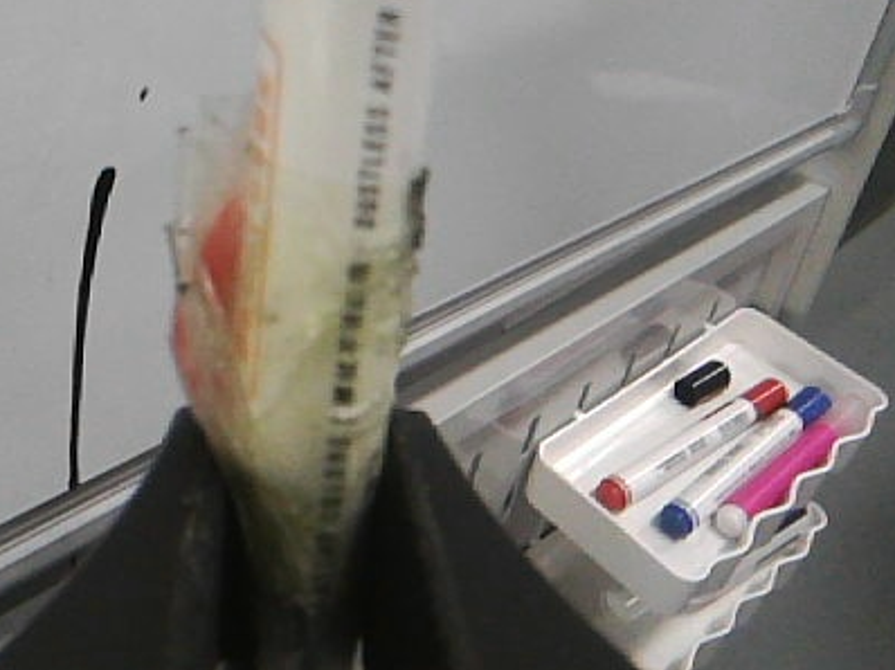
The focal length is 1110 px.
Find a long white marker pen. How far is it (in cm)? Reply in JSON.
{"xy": [635, 480], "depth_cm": 51.8}
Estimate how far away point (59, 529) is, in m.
0.276
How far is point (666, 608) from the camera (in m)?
0.473
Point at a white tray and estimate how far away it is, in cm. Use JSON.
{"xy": [671, 574], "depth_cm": 46.8}
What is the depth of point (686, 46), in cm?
40.9
